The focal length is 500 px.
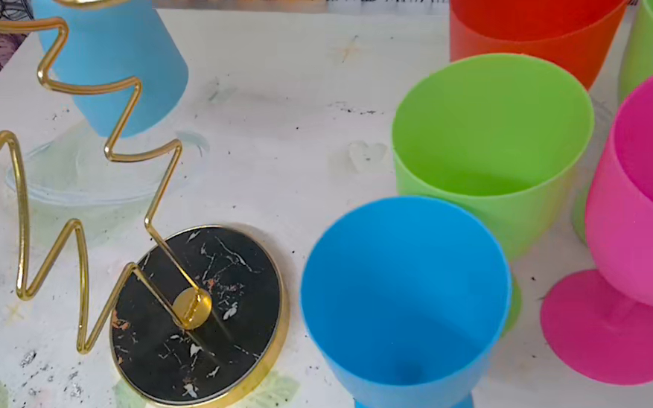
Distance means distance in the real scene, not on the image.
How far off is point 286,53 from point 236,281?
0.278 m

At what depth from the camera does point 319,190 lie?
464 mm

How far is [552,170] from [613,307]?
12.6 cm

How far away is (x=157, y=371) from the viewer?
1.196ft

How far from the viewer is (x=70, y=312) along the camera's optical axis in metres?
0.433

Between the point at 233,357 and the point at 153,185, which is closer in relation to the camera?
the point at 233,357

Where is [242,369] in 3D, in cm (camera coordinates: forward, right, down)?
(35.6, -6.4, 11.6)

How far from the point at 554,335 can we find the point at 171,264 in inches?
11.36

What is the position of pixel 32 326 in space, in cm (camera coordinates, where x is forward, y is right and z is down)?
(43.1, -28.7, 11.1)

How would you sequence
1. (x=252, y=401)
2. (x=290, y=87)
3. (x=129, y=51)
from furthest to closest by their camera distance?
(x=290, y=87)
(x=252, y=401)
(x=129, y=51)

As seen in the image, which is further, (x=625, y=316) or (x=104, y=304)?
(x=104, y=304)

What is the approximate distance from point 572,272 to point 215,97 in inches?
14.69

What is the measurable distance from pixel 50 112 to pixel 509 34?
53.6 centimetres

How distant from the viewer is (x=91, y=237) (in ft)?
1.580

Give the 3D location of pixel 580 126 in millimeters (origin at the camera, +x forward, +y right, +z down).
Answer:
(260, 108, -29)

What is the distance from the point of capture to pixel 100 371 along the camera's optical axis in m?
0.393

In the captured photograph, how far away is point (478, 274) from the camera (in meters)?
0.247

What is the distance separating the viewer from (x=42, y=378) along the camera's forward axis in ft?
1.303

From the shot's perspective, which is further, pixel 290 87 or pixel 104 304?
pixel 290 87

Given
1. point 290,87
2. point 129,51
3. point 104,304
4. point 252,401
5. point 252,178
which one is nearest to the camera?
point 129,51

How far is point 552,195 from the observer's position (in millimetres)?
247

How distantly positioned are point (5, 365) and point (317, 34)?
1.507 ft

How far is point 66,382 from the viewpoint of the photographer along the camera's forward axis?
392 mm
